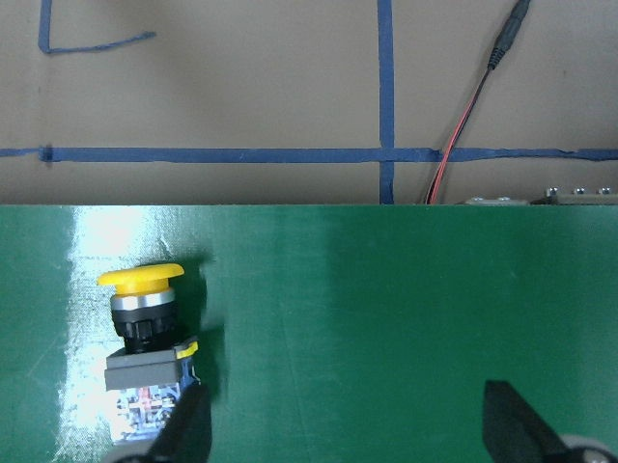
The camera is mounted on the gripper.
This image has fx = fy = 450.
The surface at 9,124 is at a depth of 31 cm.
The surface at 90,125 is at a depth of 31 cm.
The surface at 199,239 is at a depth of 24 cm.
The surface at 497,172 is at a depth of 31 cm.
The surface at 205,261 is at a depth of 24 cm.
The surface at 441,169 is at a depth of 30 cm.
